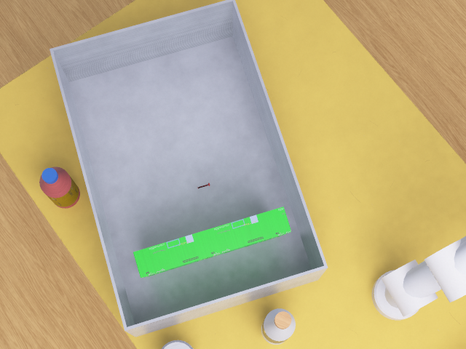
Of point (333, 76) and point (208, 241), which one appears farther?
point (333, 76)

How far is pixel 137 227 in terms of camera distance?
1.631 metres

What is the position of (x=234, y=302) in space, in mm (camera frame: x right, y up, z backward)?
(4, -259, -1526)

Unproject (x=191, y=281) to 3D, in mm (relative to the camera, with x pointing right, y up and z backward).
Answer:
(-87, -226, -1600)

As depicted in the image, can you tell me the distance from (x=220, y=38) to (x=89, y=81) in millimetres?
316

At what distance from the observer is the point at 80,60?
164.2cm

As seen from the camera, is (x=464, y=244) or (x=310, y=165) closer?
(x=464, y=244)

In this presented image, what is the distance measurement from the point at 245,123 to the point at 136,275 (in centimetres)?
41.3

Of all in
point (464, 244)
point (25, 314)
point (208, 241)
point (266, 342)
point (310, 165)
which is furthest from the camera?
point (25, 314)

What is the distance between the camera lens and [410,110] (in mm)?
1711

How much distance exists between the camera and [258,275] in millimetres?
1604

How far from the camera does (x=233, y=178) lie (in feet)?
5.453

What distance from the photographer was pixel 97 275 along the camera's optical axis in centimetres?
160.5

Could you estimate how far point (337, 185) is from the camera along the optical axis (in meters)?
1.662

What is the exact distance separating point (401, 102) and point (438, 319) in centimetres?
48.7

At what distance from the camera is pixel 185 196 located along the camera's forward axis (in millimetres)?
1650

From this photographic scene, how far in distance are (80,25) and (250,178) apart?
4.368 ft
